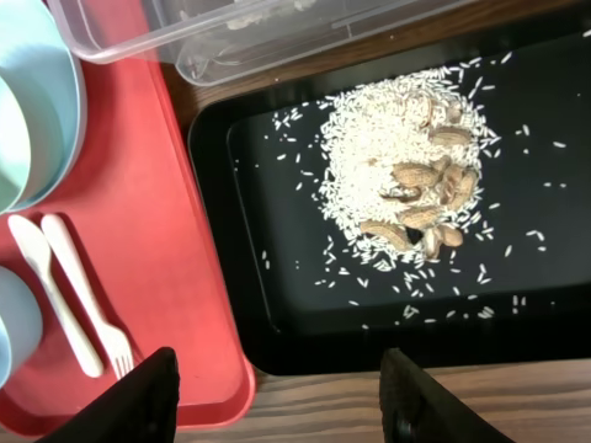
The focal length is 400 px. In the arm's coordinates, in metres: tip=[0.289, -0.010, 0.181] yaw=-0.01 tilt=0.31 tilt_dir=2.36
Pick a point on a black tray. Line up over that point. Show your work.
Black tray: at (584, 87)
Spot straight below the gripper: (340, 214)
Offset right in the image ≈ 0.134 m
Offset up in the image ≈ 0.080 m
Image right, in the arm's axes = (cos(yaw), sin(yaw)) = (cos(-0.01), sin(-0.01)) = (1.000, -0.010)
Image up, in the arm's axes = (-sin(yaw), cos(yaw)) = (0.010, 1.000)
Move = offset right × image right + offset up × image up = 0.134 × (1.000, -0.010) + 0.080 × (0.010, 1.000) = (0.135, 0.079) m
Target = tip + move = (0.289, -0.010) + (0.135, 0.079) = (0.424, 0.069) m
Length of the move = √(0.135² + 0.079²) = 0.156 m
Lined up before moving (within 0.02 m)? 0.156 ≥ 0.02, so no
